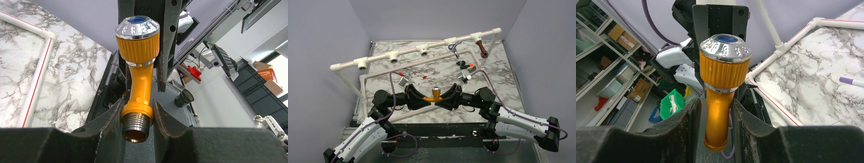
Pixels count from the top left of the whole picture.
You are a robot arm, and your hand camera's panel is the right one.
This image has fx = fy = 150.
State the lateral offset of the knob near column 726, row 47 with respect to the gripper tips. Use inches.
right 0.3 in
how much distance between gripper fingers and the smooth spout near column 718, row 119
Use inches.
1.6 in
